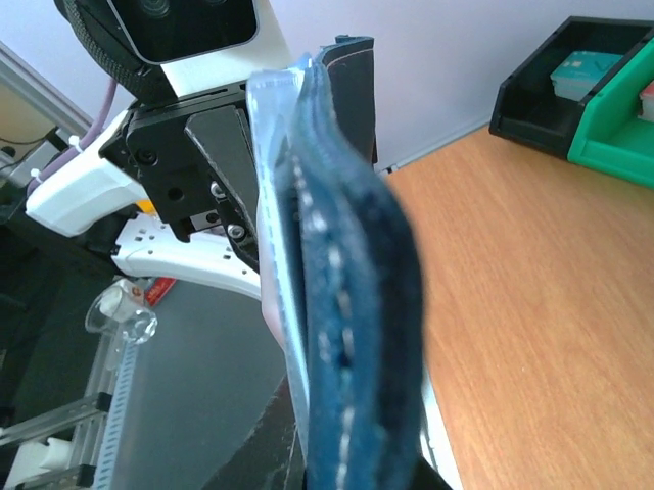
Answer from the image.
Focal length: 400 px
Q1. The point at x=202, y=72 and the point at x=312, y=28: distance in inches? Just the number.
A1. 18.5

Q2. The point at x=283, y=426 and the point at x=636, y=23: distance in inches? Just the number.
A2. 25.4

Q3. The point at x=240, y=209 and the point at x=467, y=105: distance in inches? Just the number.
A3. 25.1

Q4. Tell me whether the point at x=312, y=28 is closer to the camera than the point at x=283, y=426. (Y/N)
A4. N.

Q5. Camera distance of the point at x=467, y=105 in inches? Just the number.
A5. 26.3

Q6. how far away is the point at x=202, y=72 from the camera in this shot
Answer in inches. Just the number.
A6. 5.9

